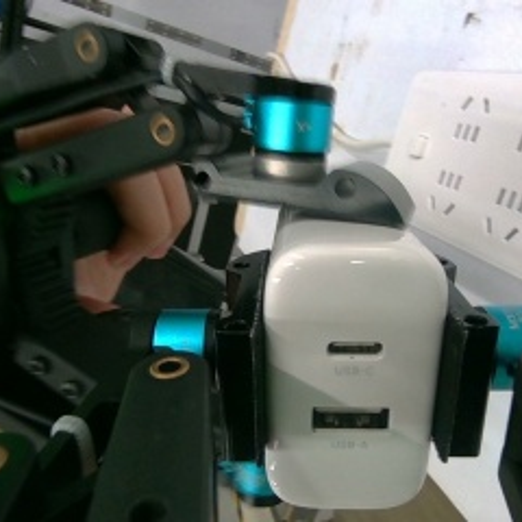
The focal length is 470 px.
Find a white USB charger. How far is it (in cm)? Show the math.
Position in the image: (353, 294)
Endpoints: (266, 364), (438, 364)
Span in the image = 438 − 266 = 172 px
Actual span ≈ 2.8 cm
Depth = focal length × actual span / span in the image = 470 × 2.8 / 172 = 7.7 cm
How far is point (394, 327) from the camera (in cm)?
7.5
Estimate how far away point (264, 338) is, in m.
0.078
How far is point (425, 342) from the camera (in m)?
0.076
